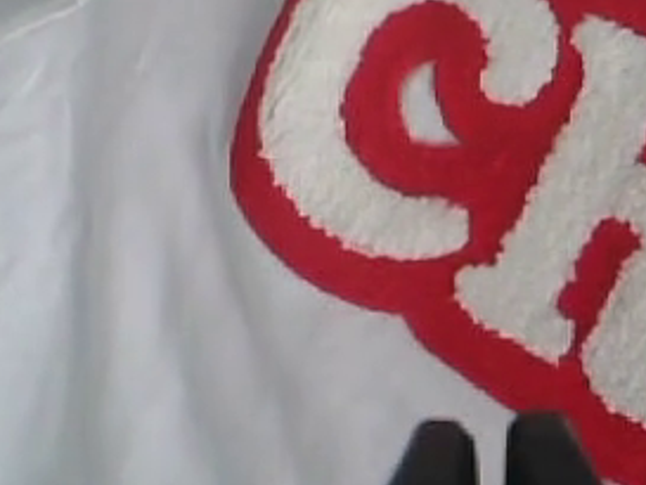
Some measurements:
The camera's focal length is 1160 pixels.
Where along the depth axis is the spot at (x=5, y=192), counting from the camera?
Approximately 0.294m
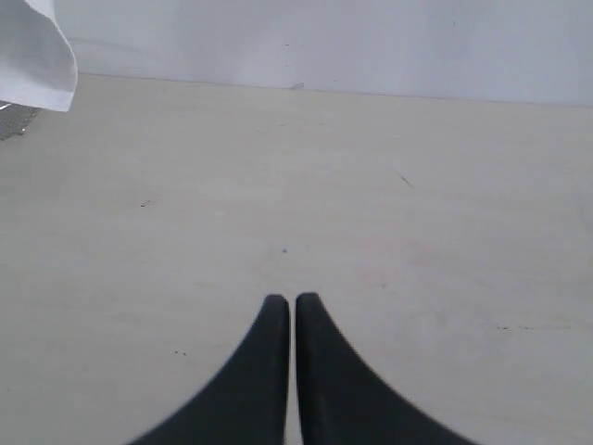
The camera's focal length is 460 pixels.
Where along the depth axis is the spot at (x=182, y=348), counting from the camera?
Approximately 0.322m
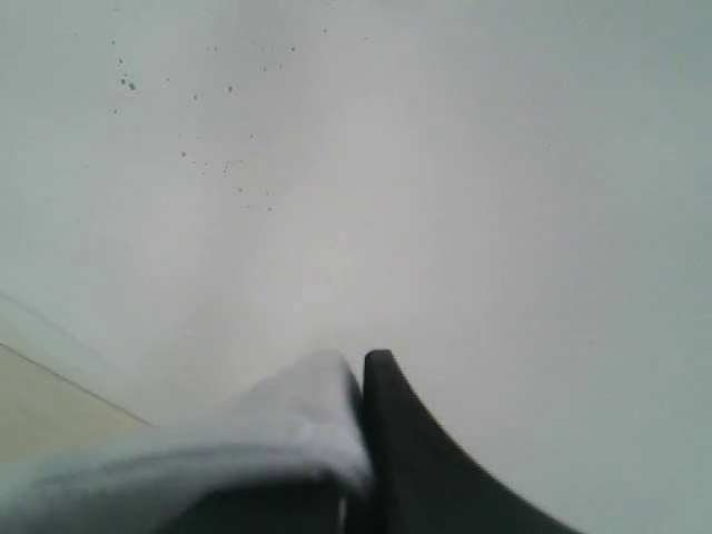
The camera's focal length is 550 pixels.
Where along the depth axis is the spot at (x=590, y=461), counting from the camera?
Approximately 0.433m
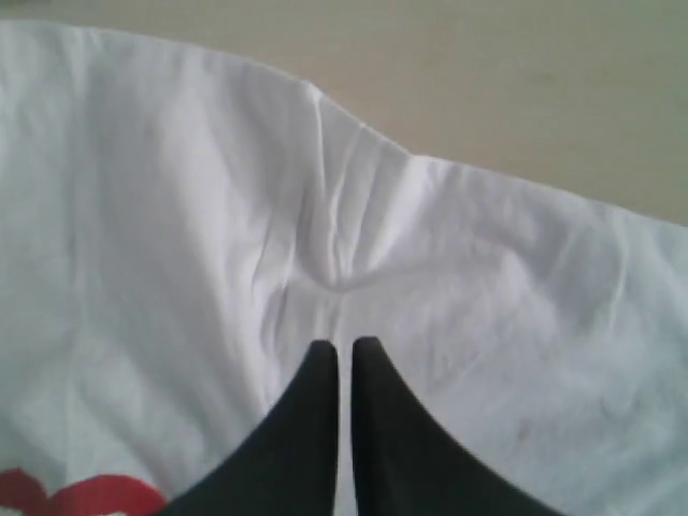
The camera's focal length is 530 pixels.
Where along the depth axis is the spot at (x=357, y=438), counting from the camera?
Approximately 0.094m
